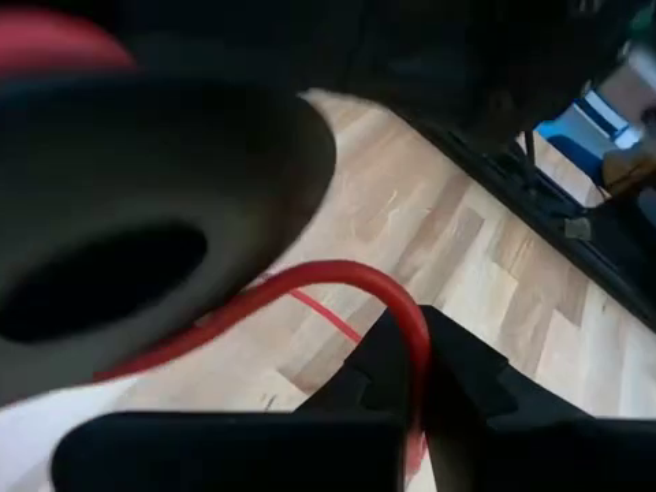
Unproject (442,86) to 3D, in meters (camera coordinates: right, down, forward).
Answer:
(0.024, -0.034, 0.092)

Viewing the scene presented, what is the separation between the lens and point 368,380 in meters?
0.07

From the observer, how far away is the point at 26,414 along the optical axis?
219mm

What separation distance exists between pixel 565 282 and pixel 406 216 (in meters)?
0.19

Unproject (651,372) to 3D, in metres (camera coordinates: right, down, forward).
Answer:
(0.321, 0.126, 0.413)

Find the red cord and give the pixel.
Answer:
(418,366)

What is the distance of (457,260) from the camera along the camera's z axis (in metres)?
0.39

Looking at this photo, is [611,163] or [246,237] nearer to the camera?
[246,237]

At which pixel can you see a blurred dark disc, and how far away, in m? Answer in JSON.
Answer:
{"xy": [110, 261], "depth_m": 0.059}

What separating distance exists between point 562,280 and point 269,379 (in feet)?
1.05

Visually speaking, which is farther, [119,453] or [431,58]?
[431,58]

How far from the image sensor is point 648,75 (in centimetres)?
8.2

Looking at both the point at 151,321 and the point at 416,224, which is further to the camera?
the point at 416,224

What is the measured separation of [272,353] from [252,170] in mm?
233

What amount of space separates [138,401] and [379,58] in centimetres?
22.5

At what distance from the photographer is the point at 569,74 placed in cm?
8.3

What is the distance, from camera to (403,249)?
371mm

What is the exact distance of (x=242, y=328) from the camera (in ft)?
0.92

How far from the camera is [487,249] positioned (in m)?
0.41
